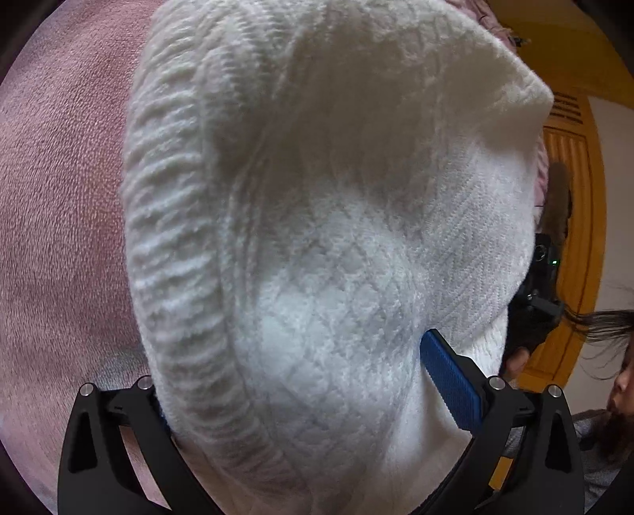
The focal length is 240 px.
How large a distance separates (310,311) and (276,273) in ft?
0.055

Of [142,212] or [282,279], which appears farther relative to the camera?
[282,279]

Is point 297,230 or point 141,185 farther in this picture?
point 297,230

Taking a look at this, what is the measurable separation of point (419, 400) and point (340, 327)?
2.91 inches

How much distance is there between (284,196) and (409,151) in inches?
2.25

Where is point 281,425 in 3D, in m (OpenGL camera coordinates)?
(-0.013, -0.055, -0.069)

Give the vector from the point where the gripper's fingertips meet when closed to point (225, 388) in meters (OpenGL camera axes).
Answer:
(-0.026, -0.001, 0.072)

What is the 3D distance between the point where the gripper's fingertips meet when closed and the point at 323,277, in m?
0.059

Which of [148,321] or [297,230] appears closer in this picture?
[148,321]

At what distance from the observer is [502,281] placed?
127 millimetres

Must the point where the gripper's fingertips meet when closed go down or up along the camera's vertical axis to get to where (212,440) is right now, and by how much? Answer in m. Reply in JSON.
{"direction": "down", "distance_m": 0.020}

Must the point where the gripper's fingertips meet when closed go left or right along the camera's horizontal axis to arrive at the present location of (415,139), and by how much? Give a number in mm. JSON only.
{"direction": "right", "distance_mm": 41}

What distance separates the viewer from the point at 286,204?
0.074 metres

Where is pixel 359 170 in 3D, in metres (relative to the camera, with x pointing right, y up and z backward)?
(0.015, 0.034, -0.084)

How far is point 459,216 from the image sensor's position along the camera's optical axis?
0.350ft

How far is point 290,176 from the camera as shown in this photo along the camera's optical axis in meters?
0.073

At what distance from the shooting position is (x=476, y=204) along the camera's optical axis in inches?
4.27

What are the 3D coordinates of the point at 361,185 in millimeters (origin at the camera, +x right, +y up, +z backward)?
(16, 29, -85)

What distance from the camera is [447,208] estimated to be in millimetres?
104

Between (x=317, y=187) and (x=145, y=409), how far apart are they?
0.092 m

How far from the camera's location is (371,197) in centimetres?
8.7

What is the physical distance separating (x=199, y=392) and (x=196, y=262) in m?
0.036

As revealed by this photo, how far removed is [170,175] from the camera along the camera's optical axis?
0.170ft

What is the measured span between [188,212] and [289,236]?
0.032 m

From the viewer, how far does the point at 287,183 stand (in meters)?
0.073
